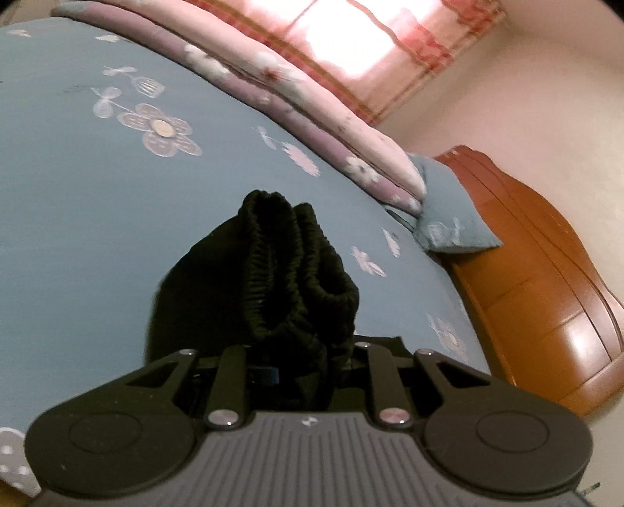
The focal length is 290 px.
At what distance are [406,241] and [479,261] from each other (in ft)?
1.41

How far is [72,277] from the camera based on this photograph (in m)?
0.20

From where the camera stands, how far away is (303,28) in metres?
1.70

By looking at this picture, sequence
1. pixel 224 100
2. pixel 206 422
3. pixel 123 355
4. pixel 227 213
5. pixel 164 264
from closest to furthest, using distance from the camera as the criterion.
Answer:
1. pixel 206 422
2. pixel 123 355
3. pixel 164 264
4. pixel 227 213
5. pixel 224 100

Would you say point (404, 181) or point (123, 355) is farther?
point (404, 181)

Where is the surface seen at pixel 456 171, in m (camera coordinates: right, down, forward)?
(0.921, -0.584, 1.589)

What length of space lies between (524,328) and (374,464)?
1.18m

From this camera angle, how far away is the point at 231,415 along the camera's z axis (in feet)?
0.20

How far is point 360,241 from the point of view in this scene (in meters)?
0.74

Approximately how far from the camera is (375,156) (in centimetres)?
108.2

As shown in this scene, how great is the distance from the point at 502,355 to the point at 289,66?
4.305 feet

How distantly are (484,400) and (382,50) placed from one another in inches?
102.78

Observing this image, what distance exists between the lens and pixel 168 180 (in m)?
0.38

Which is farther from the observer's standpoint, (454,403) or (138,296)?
(138,296)

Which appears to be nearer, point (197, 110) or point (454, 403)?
point (454, 403)

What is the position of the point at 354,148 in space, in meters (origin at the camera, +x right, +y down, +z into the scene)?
(0.175, -0.446, 1.049)

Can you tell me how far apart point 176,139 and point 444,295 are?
0.99m

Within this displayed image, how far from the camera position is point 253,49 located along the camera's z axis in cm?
76.6

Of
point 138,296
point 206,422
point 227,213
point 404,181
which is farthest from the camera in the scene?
point 404,181

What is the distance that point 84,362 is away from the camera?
0.564ft

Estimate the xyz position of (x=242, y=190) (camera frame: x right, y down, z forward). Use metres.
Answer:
(-0.121, -0.134, 0.509)

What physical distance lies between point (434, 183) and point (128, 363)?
4.508 ft

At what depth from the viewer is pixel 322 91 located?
0.92 meters
